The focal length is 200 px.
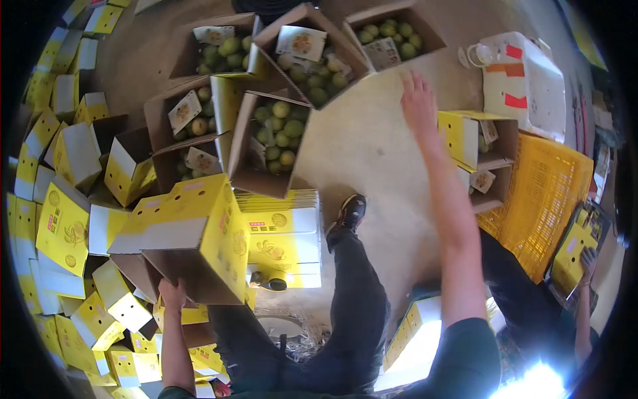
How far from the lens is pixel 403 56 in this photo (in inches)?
20.42

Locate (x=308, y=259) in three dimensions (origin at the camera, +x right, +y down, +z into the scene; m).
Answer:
(-0.050, 0.262, 0.814)

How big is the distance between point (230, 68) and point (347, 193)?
2.190 ft

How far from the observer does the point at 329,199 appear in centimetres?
86.6

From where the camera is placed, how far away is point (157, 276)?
0.391 metres

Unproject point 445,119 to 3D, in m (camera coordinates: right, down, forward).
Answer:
(0.509, -0.307, 0.670)

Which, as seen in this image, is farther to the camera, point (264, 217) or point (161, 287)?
point (264, 217)

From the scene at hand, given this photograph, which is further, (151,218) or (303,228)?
(303,228)

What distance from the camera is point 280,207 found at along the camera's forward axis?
0.727 metres

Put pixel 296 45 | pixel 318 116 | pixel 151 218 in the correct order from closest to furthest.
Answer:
pixel 151 218, pixel 296 45, pixel 318 116

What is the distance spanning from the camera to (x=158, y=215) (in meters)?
0.423

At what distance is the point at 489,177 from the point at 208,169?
111.4cm

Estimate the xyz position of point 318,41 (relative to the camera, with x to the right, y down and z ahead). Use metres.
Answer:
(-0.004, -0.451, 0.472)

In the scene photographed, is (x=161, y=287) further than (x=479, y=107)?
No

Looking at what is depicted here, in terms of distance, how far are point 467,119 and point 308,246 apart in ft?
2.469

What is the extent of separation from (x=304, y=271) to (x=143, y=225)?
0.662m

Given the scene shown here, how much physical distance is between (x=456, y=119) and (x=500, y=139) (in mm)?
309

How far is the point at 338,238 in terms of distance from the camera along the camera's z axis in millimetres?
745

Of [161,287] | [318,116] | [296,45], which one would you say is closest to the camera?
[161,287]

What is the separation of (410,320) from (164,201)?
4.598ft

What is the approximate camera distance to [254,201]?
28.80 inches

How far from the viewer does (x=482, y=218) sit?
33.43 inches

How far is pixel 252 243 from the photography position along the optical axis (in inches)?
30.55
